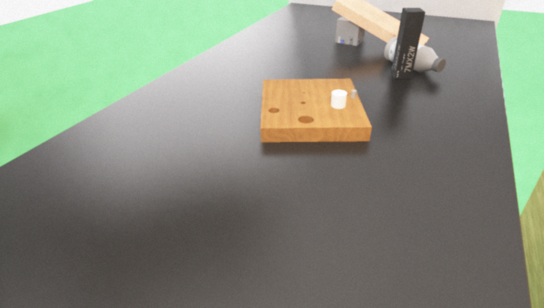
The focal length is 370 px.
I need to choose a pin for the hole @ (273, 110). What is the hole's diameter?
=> about 0.8 inches
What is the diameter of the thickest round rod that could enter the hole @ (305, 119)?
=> about 1.1 inches
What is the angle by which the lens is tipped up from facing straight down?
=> about 56°
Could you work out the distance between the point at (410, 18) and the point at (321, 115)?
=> about 12.3 inches
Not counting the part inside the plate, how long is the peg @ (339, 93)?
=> about 1.0 inches
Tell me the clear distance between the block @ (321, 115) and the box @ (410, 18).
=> about 5.0 inches
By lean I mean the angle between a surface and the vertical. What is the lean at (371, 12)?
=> about 68°
